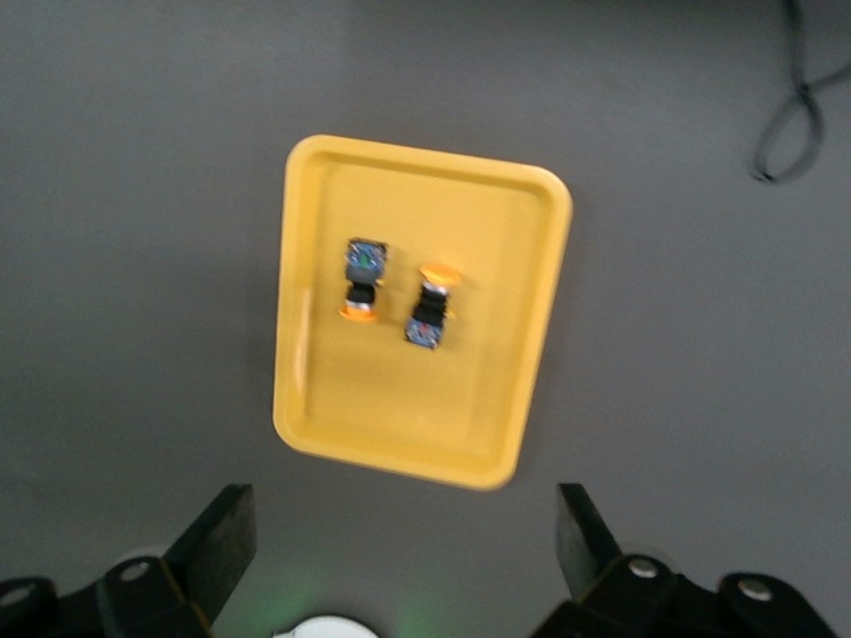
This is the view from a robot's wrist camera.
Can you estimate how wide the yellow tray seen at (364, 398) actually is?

26.9 cm

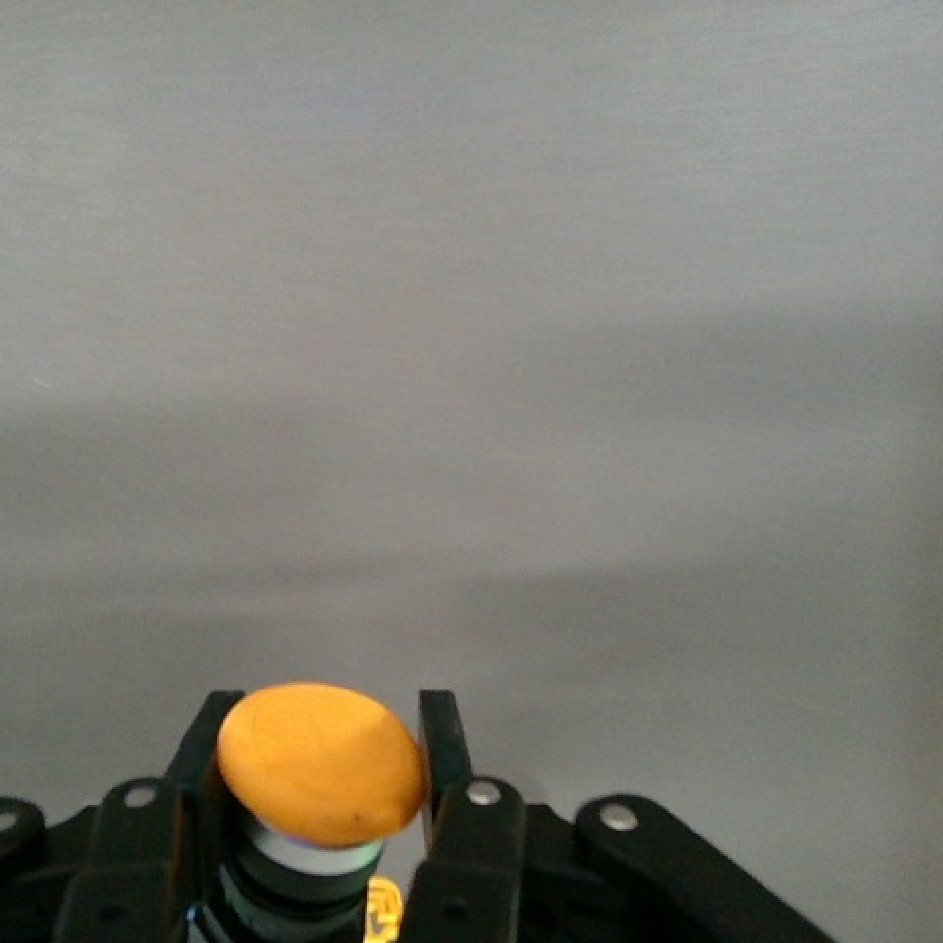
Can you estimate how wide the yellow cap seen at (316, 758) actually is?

3.6 cm

